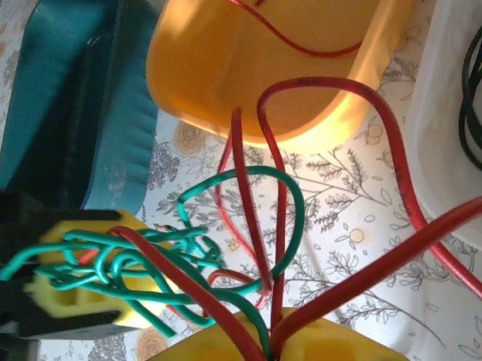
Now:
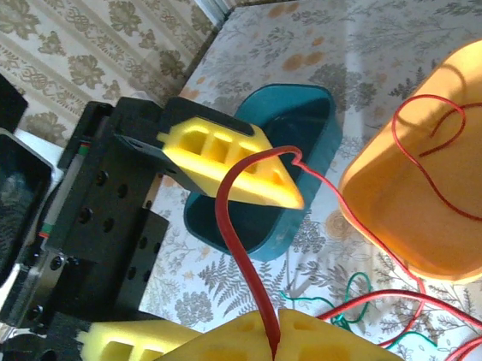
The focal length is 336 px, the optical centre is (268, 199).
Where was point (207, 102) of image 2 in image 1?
[16, 52]
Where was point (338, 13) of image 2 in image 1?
out of view
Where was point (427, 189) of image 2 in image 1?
[275, 44]
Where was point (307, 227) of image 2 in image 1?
[156, 153]
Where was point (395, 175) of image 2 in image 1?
[233, 43]
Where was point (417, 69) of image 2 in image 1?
out of view
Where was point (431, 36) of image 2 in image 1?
out of view
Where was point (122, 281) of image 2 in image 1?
moved
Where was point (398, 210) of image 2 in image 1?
[248, 84]
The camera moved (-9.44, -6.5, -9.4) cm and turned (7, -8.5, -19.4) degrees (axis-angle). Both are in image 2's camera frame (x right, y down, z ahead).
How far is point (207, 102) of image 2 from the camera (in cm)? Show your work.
Same point in image 1: (16, 52)
Lens distortion: small
Without the rotation = (16, 52) rotated by (-7, 8.5, 19.4) degrees = (143, 51)
Parallax in x = 143 - 207 = -64 px
Pixels from centre = 143 - 268 = -125 px
Depth = (focal length * move right - pixels from centre * move ahead) / parallax = (336 * (-9.44) - (-125) * (-9.4)) / (-64) = (-3171.84 - 1175) / (-64) = -4346.84 / (-64) = 67.9 cm
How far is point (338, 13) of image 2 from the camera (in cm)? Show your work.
Same point in image 1: out of view, so can't triangulate
Depth by eye ~ 57.6 cm
